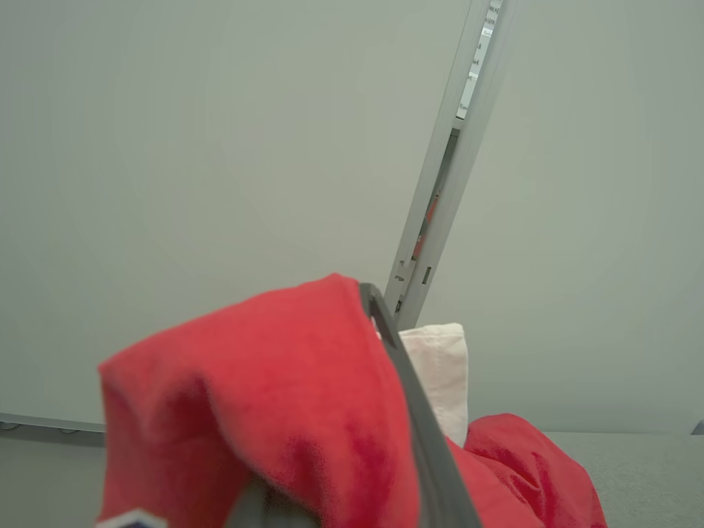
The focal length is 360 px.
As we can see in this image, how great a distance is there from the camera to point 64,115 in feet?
1.556

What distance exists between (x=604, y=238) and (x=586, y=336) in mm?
222

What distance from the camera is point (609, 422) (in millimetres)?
898

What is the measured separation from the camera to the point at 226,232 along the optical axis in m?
0.580

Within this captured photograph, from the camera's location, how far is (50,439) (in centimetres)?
67.2

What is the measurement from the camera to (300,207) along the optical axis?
59.0cm

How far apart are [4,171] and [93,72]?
7.88 inches

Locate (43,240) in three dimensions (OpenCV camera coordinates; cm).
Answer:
(-47.7, -3.6, 52.8)

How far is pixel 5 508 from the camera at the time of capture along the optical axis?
53.4 cm

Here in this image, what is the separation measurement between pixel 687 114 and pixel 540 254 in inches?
14.62

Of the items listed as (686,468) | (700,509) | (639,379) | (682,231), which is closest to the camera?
(700,509)

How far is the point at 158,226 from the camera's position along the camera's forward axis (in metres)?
0.556

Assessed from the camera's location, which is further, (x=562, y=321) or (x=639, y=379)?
(x=639, y=379)

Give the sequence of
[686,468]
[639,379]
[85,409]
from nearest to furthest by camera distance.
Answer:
[686,468]
[85,409]
[639,379]

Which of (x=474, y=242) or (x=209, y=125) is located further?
(x=474, y=242)

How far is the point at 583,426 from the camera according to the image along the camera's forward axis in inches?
34.82

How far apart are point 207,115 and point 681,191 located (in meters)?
0.897

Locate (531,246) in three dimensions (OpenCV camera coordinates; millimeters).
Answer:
(343, -34, 693)

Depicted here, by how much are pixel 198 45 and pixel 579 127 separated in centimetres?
62.8

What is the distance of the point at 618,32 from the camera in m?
0.578

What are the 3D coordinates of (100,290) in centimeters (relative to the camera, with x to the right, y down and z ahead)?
(-41.2, 4.3, 57.0)

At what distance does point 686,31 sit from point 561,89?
10.00 inches
